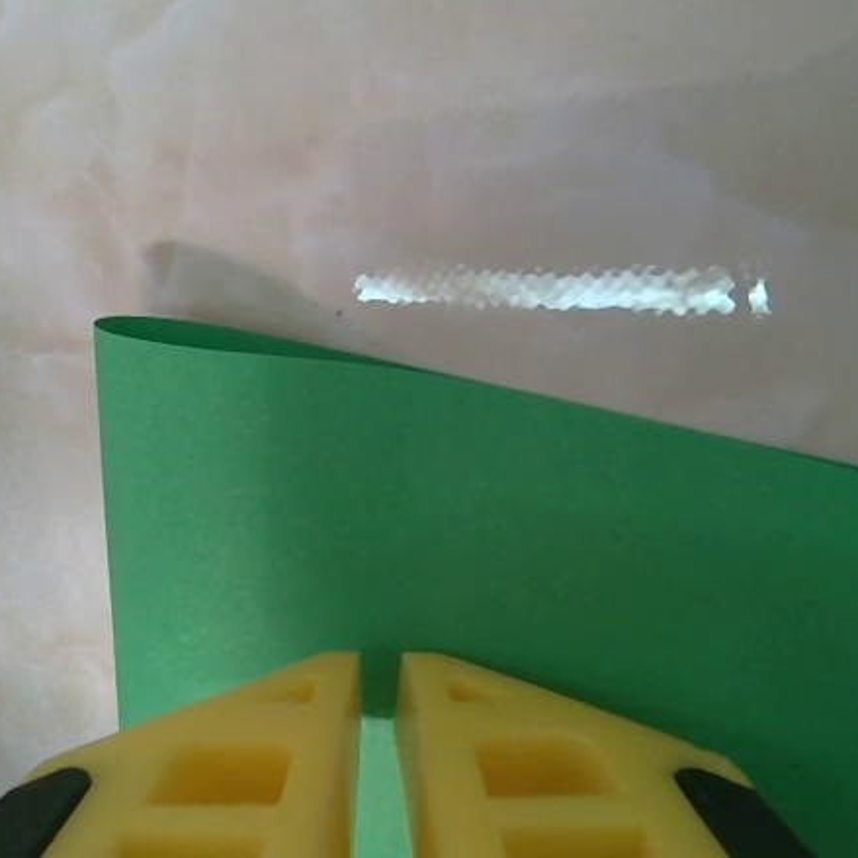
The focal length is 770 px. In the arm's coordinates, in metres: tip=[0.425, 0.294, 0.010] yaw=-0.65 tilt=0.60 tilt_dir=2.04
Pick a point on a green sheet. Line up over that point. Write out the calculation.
Green sheet: at (761, 602)
Spot straight below the gripper: (387, 687)
Offset right in the picture ≈ 0.039 m
Offset up in the picture ≈ 0.021 m
Picture right, in the arm's axes = (cos(yaw), sin(yaw)) = (cos(-0.65), sin(-0.65)) = (0.796, -0.605)
Picture up, in the arm's axes = (-sin(yaw), cos(yaw)) = (0.605, 0.796)
Move = offset right × picture right + offset up × picture up = 0.039 × (0.796, -0.605) + 0.021 × (0.605, 0.796) = (0.044, -0.007) m
Target = tip + move = (0.425, 0.294) + (0.044, -0.007) = (0.469, 0.287) m
Distance to move = √(0.044² + (-0.007)²) = 0.045 m
Already lined up (within 0.02 m)? 0.045 ≥ 0.02, so no
